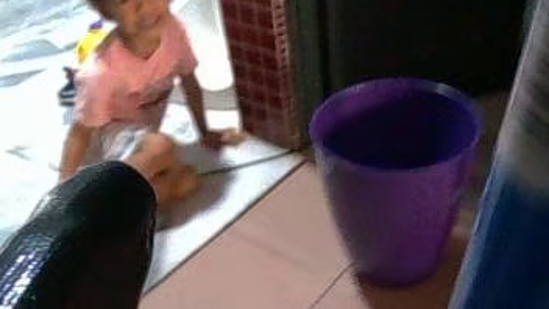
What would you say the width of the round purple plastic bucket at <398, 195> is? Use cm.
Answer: About 22.4 cm, judging by the image.
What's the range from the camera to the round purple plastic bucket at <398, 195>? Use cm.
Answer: The depth is 91.2 cm.
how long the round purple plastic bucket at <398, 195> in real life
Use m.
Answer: It's 0.330 m long.
